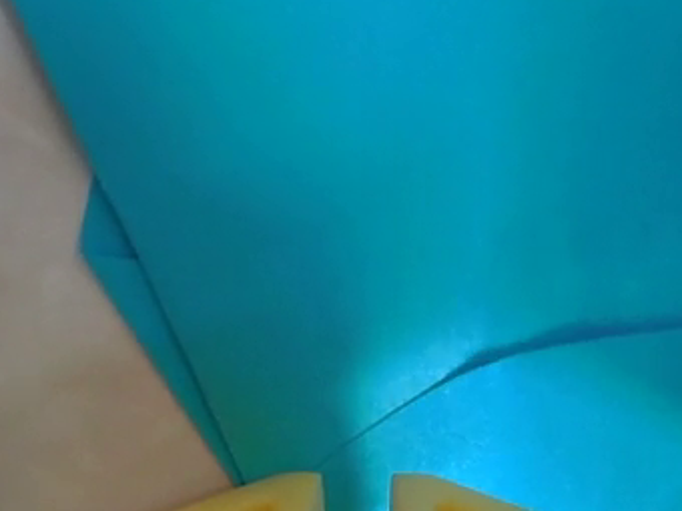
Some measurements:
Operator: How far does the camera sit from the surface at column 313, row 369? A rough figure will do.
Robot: 9 centimetres.
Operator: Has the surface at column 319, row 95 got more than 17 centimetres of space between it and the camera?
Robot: No.
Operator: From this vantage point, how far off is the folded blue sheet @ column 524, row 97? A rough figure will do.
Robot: 9 centimetres.
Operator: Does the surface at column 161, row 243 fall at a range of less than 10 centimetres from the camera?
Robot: Yes.
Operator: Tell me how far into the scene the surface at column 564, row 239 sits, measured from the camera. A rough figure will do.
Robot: 10 centimetres.
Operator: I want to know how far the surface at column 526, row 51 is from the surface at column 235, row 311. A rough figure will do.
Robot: 4 centimetres.
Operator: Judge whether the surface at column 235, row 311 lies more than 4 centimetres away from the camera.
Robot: Yes.
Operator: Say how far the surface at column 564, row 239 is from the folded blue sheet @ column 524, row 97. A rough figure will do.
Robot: 2 centimetres.
